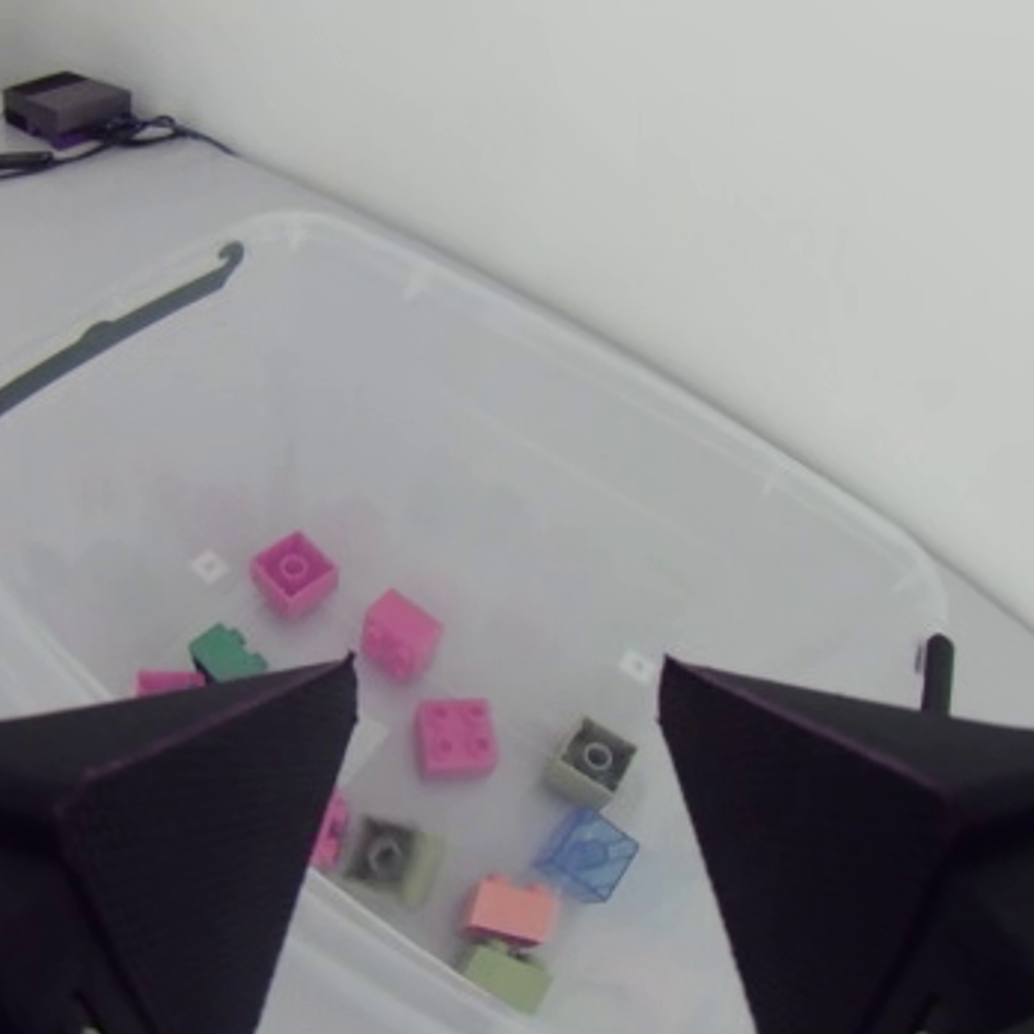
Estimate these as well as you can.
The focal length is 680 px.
To pick up the small magenta duplo brick at pixel 456,717, how wide is it across? A rough figure will do.
34mm or so.
How distant is the blue brick at pixel 586,857 from the small magenta duplo brick at pixel 456,717? A rough figure will do.
Just about 85mm.
What's the depth of the blue brick at pixel 586,857 in this frame? A rough figure will do.
The camera is 260mm from the blue brick at pixel 586,857.
